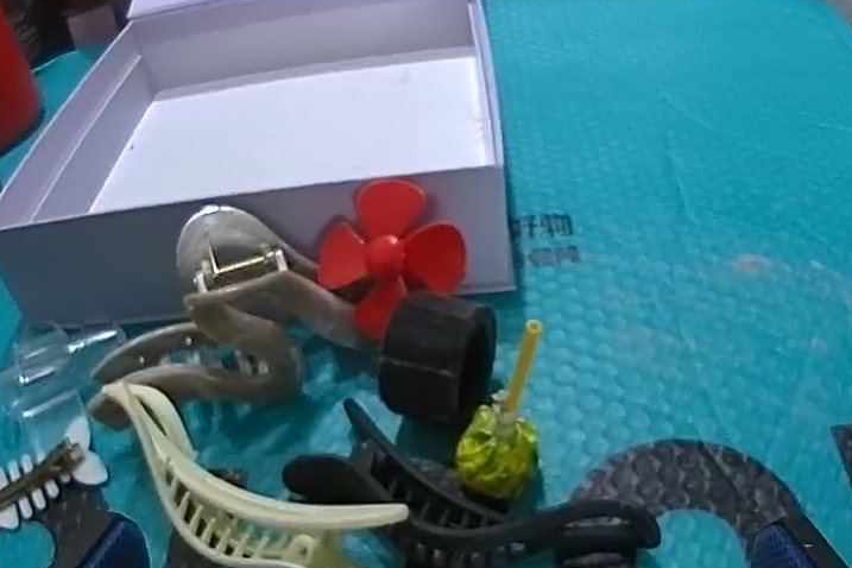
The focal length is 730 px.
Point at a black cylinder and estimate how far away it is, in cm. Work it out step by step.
Position in the image: (436, 353)
Edge pixels: (418, 424), (458, 298)
Size in pixels = sqrt((458 - 418)^2 + (424 - 298)^2) = 132 px
Actual size ≈ 4.2 cm
Depth = focal length * actual size / size in pixels = 730 * 4.2 / 132 = 23.2 cm
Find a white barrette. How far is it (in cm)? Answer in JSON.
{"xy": [37, 485], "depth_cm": 23.3}
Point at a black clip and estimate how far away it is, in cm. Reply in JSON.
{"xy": [491, 527], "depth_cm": 20.2}
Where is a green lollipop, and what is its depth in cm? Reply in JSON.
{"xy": [494, 443], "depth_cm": 20.5}
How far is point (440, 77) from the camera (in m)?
0.414
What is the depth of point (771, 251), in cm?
29.0
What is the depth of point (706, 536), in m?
0.205
